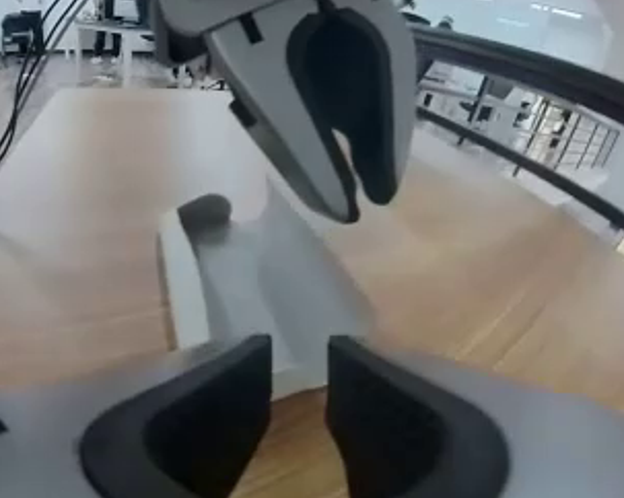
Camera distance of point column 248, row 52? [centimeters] 9.0 cm
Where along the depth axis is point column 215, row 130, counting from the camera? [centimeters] 43.2 cm
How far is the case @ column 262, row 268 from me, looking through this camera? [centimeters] 23.9 cm
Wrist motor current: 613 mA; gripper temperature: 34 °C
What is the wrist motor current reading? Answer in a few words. 613 mA
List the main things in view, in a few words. Robot grippers, wooden table, pale open tray, dark object, black rail, office background
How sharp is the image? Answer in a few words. Somewhat blurry and soft
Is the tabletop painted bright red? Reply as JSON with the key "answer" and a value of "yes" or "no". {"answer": "no"}
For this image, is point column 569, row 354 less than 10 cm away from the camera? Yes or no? no
